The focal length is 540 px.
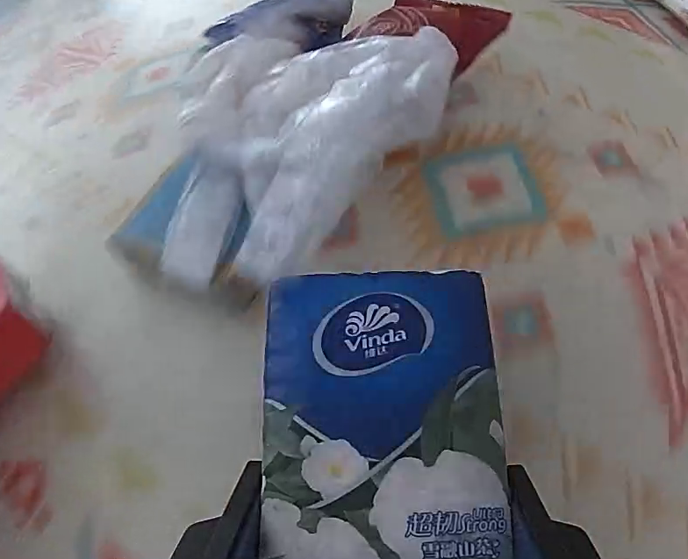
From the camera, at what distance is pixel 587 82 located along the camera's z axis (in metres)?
0.22

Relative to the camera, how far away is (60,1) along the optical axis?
38.4 cm

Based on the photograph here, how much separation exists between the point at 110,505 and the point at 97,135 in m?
0.18

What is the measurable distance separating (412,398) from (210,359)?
0.254 ft

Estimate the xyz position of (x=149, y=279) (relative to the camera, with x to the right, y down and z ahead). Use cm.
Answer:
(-6.8, -0.1, 18.0)

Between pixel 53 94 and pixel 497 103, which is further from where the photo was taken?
pixel 53 94

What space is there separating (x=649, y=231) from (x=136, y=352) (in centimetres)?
17.8

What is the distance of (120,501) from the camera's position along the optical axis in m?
0.14

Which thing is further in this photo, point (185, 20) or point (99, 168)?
point (185, 20)

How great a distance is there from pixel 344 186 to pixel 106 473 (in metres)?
0.11

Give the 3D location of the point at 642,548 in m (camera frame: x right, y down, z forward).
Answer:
(0.076, 0.068, 0.110)

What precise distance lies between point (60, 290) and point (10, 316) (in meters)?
0.04

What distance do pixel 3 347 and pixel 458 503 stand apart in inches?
5.58

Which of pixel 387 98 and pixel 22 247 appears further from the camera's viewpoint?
pixel 22 247

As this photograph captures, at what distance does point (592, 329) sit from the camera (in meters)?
0.15

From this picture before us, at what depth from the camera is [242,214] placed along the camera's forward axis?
0.17m

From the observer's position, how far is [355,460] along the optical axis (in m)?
0.10

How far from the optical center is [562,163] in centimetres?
18.9

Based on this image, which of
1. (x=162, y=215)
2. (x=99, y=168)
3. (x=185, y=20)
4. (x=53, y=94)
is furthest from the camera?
(x=185, y=20)

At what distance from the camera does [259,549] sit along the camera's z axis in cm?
9.1

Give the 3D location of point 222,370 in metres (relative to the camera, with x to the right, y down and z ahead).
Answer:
(-0.036, 0.027, 0.156)

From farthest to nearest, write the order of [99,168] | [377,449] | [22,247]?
[99,168] → [22,247] → [377,449]

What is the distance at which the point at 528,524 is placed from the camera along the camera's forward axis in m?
0.09
